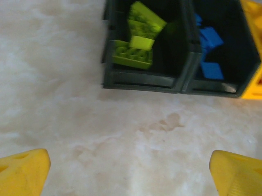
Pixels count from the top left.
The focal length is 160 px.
Along the gripper's pointing direction, would the black bin at pixel (138, 79) lie beyond a 0.2 m advance? (Y/N)

N

How much left-right adjustment before the fingers are lined up with the black bin at pixel (138, 79)? In metres, please.

0.013 m to the right

